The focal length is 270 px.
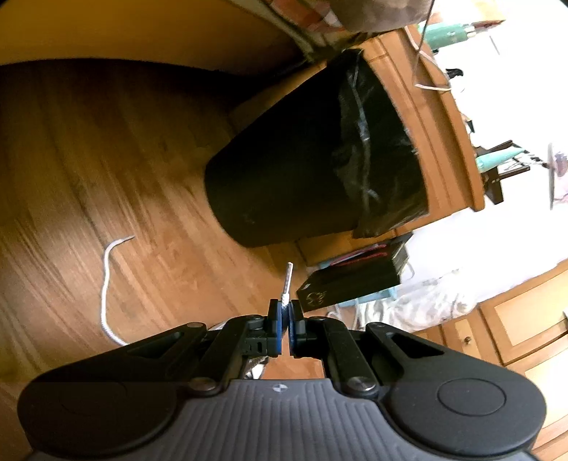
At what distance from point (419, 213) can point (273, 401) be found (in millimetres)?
348

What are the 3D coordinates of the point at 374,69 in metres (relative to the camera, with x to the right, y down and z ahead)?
(0.189, -0.339, 0.471)

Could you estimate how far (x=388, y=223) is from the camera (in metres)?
0.352

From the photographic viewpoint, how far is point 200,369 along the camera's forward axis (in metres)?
0.064

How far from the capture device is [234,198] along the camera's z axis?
397 millimetres

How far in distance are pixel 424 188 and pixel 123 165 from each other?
36.4 centimetres

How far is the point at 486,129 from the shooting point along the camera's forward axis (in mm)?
743

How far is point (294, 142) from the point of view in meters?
0.333

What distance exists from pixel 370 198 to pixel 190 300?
0.829ft

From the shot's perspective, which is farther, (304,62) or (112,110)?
(304,62)

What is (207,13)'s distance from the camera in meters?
0.191

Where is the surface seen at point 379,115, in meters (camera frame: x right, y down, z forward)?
(0.104, -0.126, 0.265)

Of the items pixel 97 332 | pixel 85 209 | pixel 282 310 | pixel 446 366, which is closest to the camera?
pixel 446 366

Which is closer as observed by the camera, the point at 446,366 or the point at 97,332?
the point at 446,366

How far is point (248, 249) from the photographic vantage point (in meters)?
0.477

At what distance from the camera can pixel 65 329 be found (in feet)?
0.528

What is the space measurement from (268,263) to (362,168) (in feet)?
0.978

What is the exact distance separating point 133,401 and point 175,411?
11 millimetres

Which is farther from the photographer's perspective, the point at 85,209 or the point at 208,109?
the point at 208,109

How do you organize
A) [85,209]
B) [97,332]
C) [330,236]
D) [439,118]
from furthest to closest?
[330,236] > [439,118] > [85,209] > [97,332]

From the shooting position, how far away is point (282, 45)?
37.2cm

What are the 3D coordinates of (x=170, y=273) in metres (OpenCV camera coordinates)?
(-0.135, 0.050, 0.300)

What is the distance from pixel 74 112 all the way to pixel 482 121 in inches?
44.44
